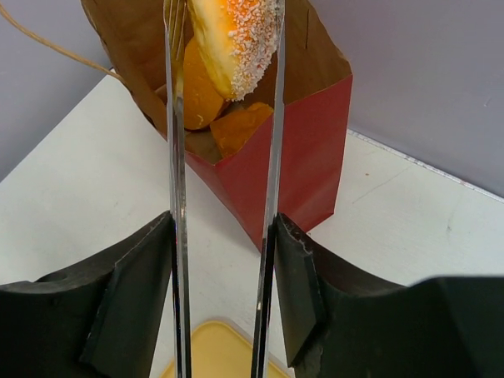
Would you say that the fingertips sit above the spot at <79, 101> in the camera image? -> Nope.
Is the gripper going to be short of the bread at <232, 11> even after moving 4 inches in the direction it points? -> Nope.
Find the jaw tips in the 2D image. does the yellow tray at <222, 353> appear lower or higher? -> Lower.
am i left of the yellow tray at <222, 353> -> Nope.
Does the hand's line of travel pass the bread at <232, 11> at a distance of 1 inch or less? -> Nope.
